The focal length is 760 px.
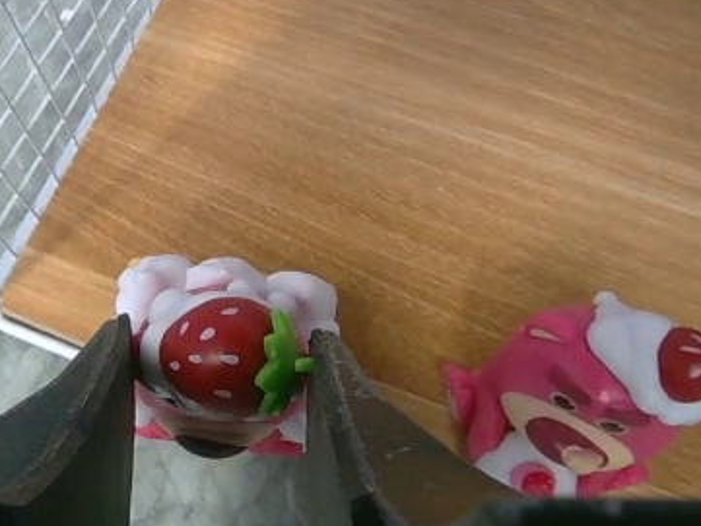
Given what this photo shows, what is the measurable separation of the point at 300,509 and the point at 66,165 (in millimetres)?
120

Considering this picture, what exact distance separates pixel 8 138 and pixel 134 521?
127 millimetres

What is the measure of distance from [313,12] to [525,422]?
5.74 inches

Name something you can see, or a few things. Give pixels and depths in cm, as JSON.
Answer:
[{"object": "pink bear toy", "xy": [587, 398], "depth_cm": 14.9}, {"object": "strawberry-topped pink cake toy", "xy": [220, 361], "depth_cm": 13.3}]

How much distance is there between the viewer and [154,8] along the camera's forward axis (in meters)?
0.239

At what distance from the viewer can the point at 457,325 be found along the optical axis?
0.679 ft

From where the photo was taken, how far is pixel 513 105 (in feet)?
0.760

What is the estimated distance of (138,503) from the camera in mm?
199

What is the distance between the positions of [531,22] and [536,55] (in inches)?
0.48

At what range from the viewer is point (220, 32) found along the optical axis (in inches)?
9.32

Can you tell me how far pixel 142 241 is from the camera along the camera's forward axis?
0.690ft

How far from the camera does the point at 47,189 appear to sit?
217mm

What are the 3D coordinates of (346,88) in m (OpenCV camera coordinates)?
(-0.002, -0.053, 0.231)

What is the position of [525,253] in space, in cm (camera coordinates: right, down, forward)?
(4.7, -0.3, 21.5)

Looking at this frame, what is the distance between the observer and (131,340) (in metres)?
0.137

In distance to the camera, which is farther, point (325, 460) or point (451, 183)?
point (451, 183)

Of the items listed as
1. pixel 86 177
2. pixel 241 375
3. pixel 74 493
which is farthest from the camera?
pixel 86 177

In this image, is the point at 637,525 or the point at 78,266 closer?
the point at 637,525
